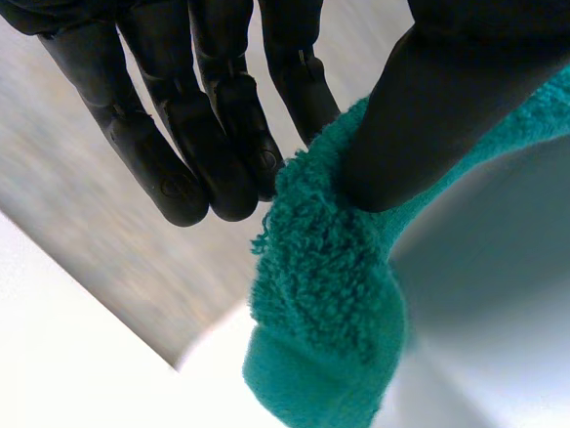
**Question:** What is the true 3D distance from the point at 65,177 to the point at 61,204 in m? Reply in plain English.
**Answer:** Roughly 0.04 meters in a straight line.

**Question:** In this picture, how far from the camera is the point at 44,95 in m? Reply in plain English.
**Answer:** Close to 0.52 meters.

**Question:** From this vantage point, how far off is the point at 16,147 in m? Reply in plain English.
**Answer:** The camera is 0.53 meters from the point at 16,147.

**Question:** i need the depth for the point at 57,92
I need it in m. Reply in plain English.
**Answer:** Maybe 0.52 meters.

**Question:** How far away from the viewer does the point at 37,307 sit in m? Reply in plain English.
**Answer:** About 0.51 meters.

